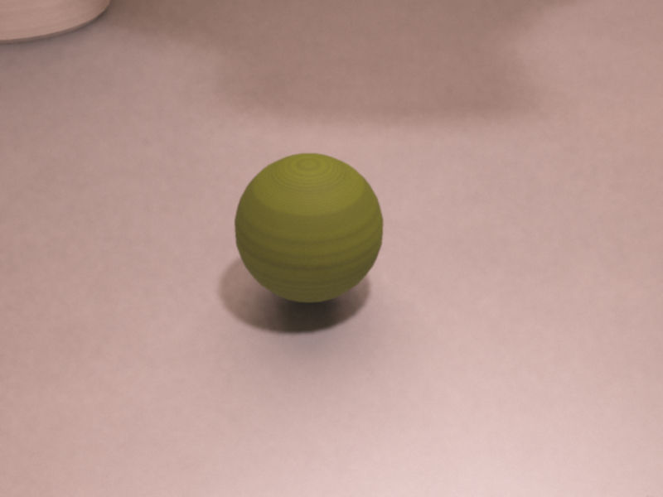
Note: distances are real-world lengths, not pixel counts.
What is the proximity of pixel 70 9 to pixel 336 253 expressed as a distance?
1.094 ft

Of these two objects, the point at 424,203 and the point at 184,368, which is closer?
the point at 184,368

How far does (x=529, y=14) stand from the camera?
60.1 centimetres

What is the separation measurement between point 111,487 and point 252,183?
11.9 cm

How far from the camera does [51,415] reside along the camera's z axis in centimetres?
29.9

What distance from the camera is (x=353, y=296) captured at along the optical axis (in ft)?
1.155

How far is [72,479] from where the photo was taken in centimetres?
27.7

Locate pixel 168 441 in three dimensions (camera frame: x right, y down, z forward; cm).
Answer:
(-5.3, 6.3, 28.9)

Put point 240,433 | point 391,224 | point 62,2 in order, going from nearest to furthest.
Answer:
point 240,433
point 391,224
point 62,2

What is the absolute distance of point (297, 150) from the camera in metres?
0.447

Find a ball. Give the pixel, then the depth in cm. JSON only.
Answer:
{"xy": [308, 227], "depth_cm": 31.2}

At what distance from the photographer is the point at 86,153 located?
44.3 centimetres

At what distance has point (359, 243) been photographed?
0.320 meters

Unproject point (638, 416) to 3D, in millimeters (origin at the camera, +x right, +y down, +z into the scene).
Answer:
(104, 57, 300)

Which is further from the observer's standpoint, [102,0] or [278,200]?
[102,0]

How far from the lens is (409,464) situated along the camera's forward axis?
0.283 meters

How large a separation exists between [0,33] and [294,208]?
325mm

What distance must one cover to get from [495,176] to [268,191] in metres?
0.149
